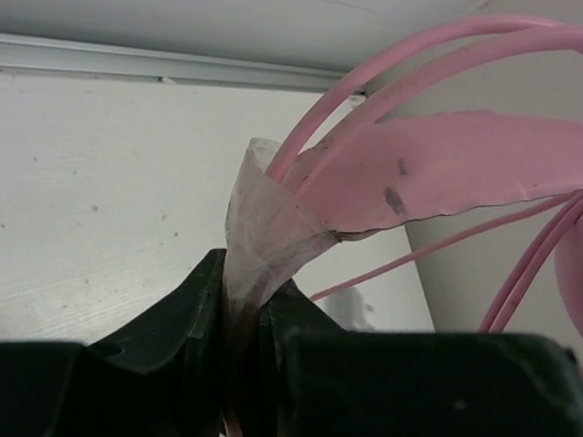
Prompt: From this vantage point, how far off is point column 395, row 94? Roughly is fine.
Response: 11 cm

Prompt: From this vantage point, how far off is point column 216, row 151? Roughly is fine.
Response: 66 cm

Prompt: From this vantage point, how far off is point column 90, row 81? Roughly is fine.
Response: 55 cm

Prompt: From this vantage point, how far off is point column 47, row 363? Roughly is fine.
Response: 3 cm

